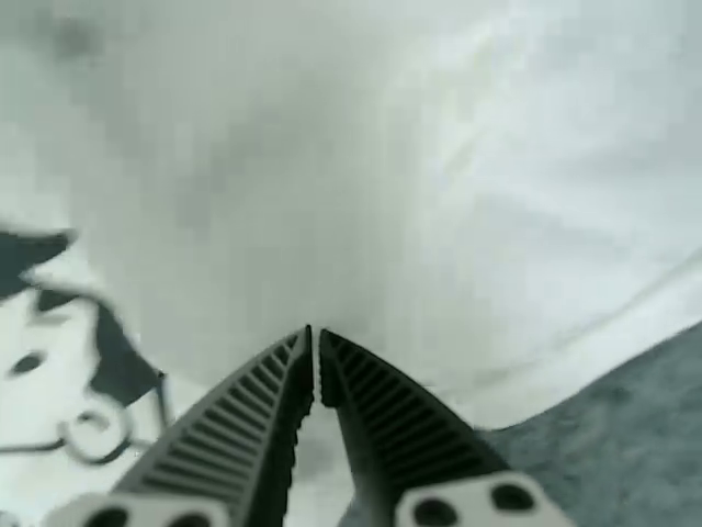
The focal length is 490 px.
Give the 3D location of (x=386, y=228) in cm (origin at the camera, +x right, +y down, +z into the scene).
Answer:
(1.0, -1.0, 13.4)

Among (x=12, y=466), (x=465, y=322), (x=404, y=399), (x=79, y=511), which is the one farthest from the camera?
(x=12, y=466)

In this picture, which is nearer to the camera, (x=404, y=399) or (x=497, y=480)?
(x=497, y=480)

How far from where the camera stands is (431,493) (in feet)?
0.234

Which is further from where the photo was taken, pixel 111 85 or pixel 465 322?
pixel 465 322

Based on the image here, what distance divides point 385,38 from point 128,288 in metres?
0.096

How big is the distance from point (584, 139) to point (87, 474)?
0.615 ft

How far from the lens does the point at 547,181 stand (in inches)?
5.07

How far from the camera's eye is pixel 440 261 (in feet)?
0.452

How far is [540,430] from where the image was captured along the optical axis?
163 millimetres

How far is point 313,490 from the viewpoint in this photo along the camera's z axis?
16.5 cm

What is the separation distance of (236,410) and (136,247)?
0.210 feet

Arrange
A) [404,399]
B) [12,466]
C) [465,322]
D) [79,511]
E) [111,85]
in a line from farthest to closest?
1. [12,466]
2. [465,322]
3. [111,85]
4. [404,399]
5. [79,511]

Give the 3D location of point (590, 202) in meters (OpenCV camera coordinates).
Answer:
(0.064, -0.016, 0.131)

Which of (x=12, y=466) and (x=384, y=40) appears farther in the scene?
(x=12, y=466)

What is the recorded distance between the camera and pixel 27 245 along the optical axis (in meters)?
0.138

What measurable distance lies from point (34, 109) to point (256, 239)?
0.206 feet

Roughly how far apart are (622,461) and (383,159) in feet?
0.432

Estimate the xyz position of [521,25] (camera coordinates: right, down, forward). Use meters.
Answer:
(0.040, -0.055, 0.114)

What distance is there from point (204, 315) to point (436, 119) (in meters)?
0.085

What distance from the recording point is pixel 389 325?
146 mm

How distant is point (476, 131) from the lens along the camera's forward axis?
0.124m

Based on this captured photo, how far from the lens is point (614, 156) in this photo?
0.126 meters
